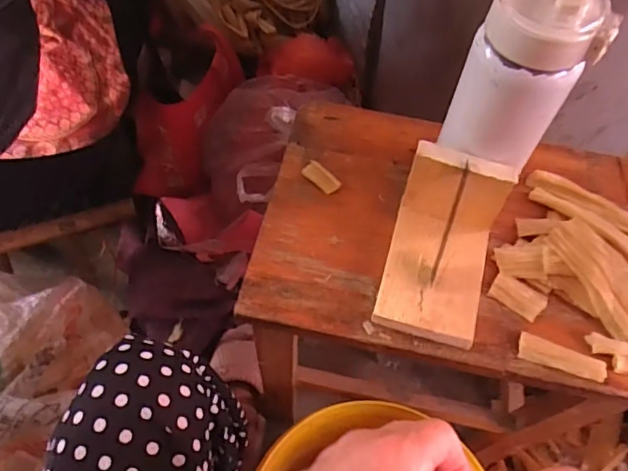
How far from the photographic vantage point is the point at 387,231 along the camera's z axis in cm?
45.0

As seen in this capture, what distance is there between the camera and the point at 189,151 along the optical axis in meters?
0.768

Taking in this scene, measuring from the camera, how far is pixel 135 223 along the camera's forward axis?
0.939 m

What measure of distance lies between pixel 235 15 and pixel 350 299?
1.861ft

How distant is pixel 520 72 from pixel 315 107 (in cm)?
22.6

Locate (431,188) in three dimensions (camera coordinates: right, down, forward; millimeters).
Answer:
(93, -37, 416)

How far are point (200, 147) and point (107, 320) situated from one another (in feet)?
0.874

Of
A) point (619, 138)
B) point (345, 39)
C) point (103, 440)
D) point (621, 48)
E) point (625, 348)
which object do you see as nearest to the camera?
point (103, 440)

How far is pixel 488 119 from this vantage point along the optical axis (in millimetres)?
368

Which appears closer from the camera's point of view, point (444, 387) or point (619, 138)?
point (619, 138)

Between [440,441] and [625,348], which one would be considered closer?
[440,441]

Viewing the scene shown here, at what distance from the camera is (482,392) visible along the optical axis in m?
0.774

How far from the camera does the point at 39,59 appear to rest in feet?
1.694

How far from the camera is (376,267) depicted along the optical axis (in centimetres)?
43.4

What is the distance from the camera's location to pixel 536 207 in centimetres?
46.6

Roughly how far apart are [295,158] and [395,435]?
29.4cm

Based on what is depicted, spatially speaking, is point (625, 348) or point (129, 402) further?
point (625, 348)

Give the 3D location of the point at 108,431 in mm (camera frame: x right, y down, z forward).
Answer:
(-123, 118, 317)

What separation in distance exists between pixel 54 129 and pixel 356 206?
12.84 inches

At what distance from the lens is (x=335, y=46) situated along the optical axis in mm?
834

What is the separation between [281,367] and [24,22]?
1.334 ft

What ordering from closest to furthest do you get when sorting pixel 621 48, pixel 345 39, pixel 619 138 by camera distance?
pixel 621 48 < pixel 619 138 < pixel 345 39

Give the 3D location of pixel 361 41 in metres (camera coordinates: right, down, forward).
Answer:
(0.069, -0.283, 0.763)
